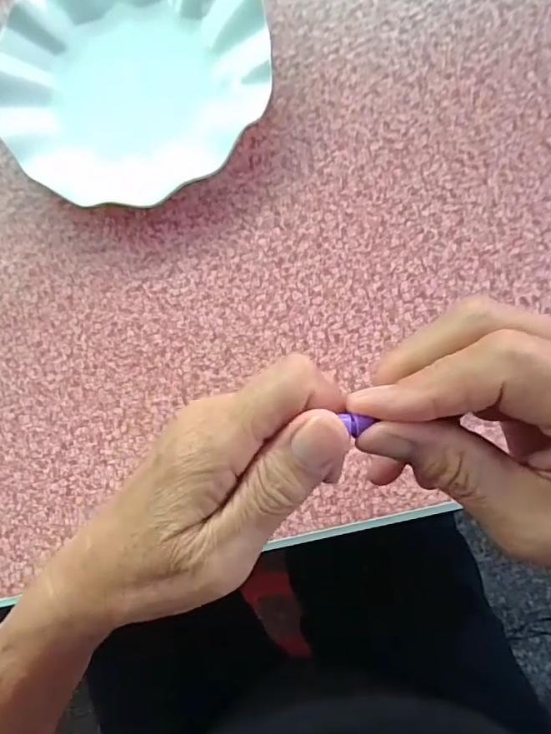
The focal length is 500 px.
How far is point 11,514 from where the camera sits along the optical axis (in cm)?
31.2

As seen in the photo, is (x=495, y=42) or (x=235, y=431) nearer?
(x=235, y=431)

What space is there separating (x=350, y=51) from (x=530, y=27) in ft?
0.369

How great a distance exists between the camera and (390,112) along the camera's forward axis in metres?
0.366

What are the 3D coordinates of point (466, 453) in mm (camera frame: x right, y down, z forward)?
(60, 29, 162)

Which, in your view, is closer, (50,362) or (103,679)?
(50,362)

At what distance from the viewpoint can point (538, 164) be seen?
0.353 metres

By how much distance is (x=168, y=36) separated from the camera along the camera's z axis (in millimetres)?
378

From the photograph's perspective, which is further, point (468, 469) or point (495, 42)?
point (495, 42)

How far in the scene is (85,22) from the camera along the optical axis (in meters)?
0.381

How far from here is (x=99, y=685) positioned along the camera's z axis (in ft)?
1.335

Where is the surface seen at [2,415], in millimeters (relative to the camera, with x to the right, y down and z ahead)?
(-189, 35, 329)

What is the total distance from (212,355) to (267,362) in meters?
0.037

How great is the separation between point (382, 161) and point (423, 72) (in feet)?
0.212

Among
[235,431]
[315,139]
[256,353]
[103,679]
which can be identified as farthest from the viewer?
[103,679]

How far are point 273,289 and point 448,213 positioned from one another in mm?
119

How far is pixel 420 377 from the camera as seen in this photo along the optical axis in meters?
0.159

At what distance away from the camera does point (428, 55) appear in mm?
374

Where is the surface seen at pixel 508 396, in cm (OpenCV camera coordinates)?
(6.5, 1.0, 14.7)

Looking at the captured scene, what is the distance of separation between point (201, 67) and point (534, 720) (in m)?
0.565

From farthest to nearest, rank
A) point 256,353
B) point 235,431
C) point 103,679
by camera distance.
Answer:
point 103,679
point 256,353
point 235,431

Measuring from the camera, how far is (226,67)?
36.5 centimetres

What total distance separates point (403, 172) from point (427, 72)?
68 mm
